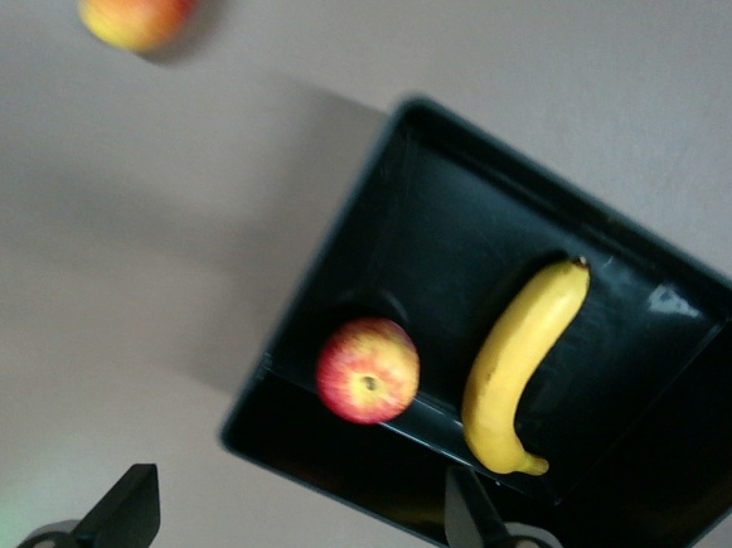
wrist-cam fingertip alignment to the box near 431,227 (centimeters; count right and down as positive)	+8.2, -10.4
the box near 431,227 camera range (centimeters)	35.8
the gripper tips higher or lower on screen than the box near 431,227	lower
